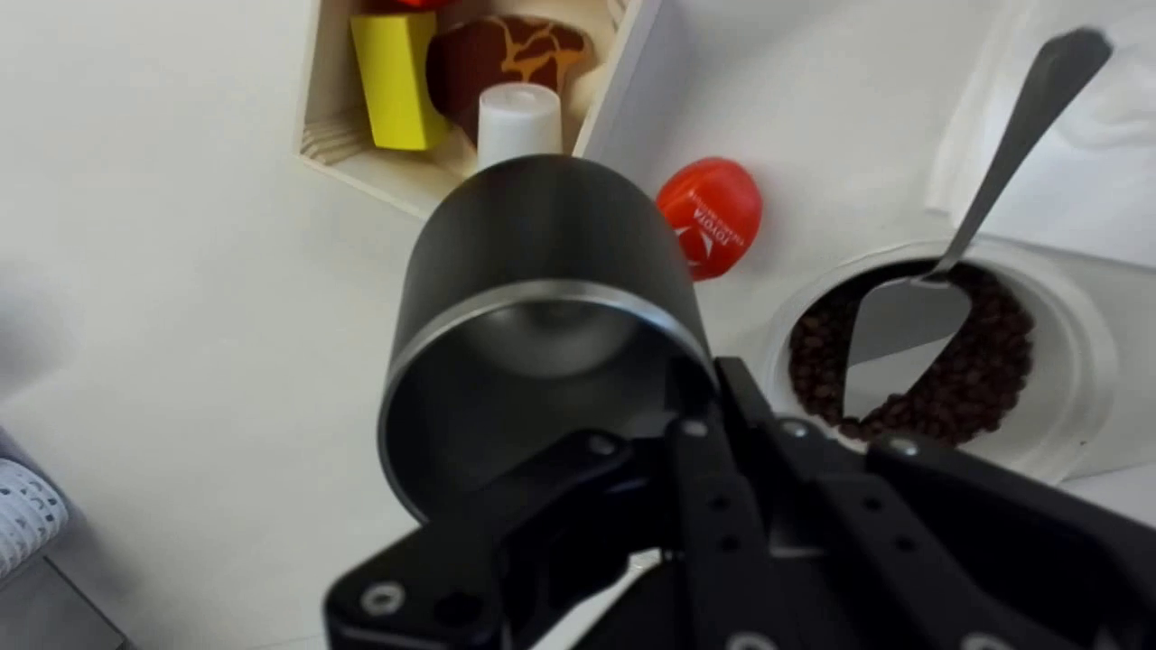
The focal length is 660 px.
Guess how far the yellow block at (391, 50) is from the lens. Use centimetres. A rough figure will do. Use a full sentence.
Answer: The camera's distance to the yellow block at (391, 50) comes out to 31 cm.
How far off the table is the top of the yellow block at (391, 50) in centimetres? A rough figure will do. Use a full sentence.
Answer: The top of the yellow block at (391, 50) is 4 cm above the table.
